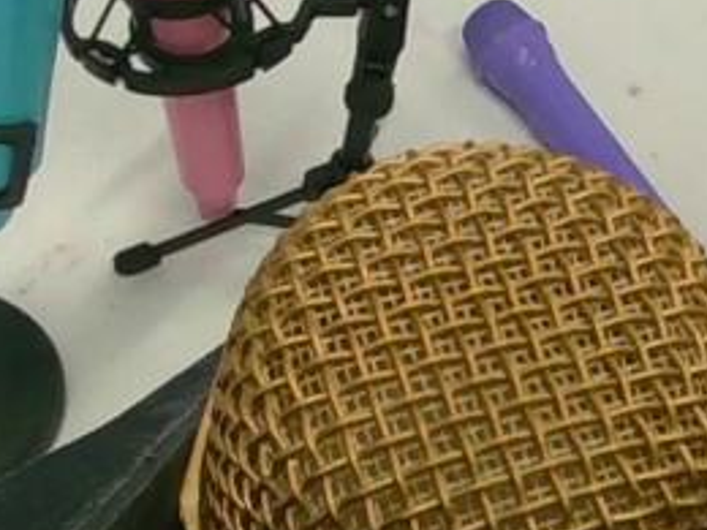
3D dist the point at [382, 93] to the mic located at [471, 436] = 436 millimetres
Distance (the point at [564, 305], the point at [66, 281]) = 545 millimetres
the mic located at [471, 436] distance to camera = 94 millimetres
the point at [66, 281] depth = 620 millimetres
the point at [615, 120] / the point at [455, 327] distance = 665 millimetres
